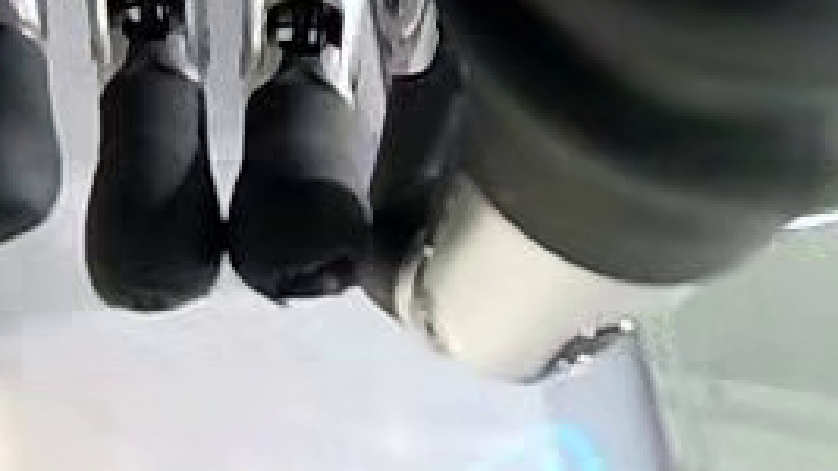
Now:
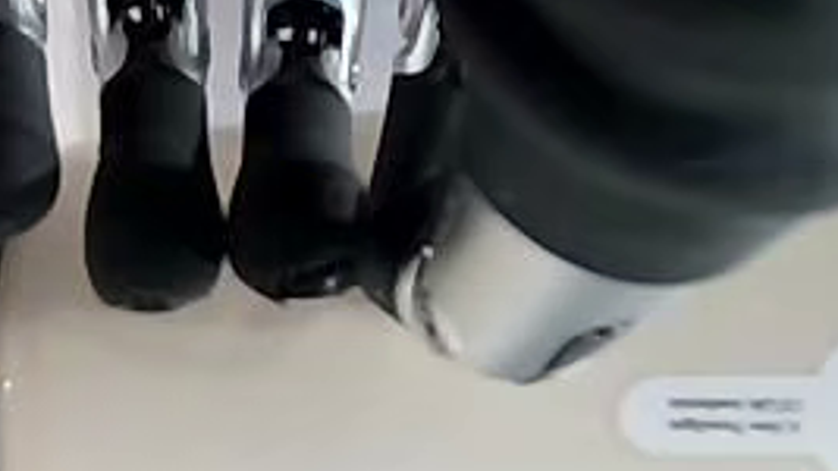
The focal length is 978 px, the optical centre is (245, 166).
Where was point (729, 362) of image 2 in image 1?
out of view
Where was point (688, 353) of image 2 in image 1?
out of view
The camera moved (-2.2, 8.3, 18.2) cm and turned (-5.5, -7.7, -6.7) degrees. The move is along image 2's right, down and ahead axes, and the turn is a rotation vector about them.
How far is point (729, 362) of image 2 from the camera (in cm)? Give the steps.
Match in image 1: out of view, so can't triangulate
Estimated depth ~ 13.3 cm
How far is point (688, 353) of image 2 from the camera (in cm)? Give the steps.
Match in image 1: out of view, so can't triangulate
Estimated depth ~ 13.5 cm
